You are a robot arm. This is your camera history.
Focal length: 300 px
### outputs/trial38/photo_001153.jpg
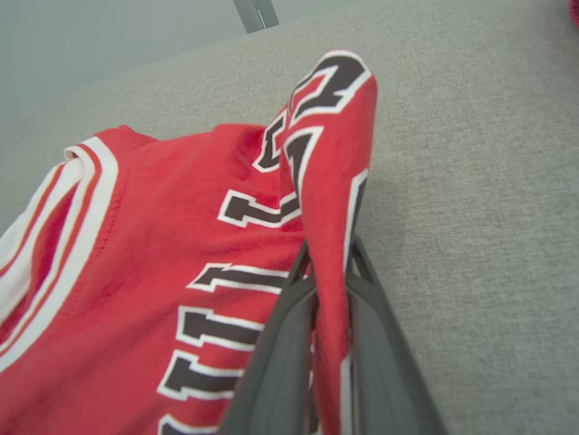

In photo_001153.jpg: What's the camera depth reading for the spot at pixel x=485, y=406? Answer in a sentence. The camera is 8.8cm from the spot at pixel x=485, y=406.
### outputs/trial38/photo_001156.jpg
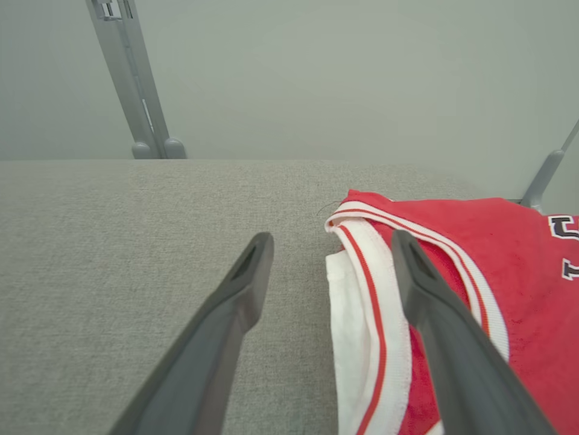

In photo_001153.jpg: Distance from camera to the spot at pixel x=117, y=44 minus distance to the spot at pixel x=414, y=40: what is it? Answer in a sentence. The gap is 48.5cm.
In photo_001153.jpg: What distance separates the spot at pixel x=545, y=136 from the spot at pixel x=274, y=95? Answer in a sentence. My estimate is 16.8cm.
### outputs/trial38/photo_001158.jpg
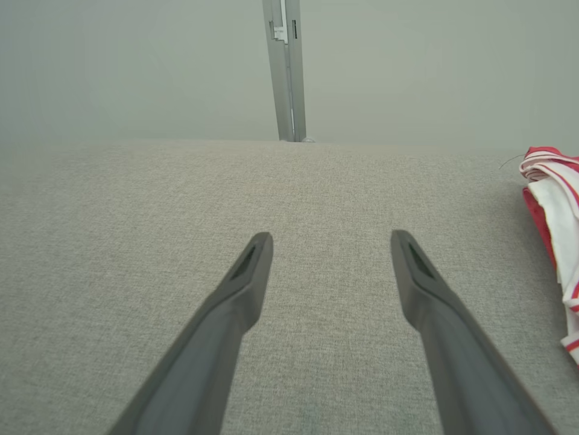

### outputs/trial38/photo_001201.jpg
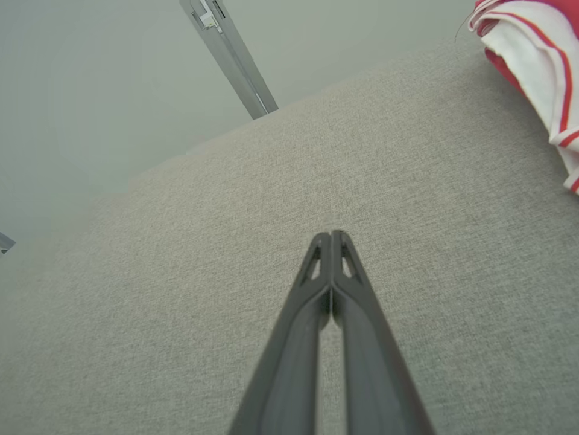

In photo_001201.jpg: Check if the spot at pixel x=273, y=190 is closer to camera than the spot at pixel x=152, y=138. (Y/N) Y
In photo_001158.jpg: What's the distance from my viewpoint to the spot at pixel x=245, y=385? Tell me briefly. 17.3cm.
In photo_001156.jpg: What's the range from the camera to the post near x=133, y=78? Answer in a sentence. It's roughly 59.1cm from the lens.
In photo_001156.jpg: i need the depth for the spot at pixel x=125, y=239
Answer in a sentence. The depth is 25.1cm.
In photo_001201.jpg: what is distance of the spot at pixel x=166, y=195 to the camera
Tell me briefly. 36.9cm, roughly.
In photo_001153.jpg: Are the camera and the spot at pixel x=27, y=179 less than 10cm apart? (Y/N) N
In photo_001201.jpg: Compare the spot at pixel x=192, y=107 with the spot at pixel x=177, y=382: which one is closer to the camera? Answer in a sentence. That's the spot at pixel x=177, y=382.
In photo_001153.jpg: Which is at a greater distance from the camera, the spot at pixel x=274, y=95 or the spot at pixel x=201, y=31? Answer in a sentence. My answer is the spot at pixel x=201, y=31.
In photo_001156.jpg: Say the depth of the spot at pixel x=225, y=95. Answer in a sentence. That's 61.3cm.
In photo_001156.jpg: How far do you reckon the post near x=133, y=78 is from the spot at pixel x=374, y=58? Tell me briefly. About 46.1cm, straight-line.
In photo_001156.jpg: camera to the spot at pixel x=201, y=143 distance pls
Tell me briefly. Around 68.4cm.
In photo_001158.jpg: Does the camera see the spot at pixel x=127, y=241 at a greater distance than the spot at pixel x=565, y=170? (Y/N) Y
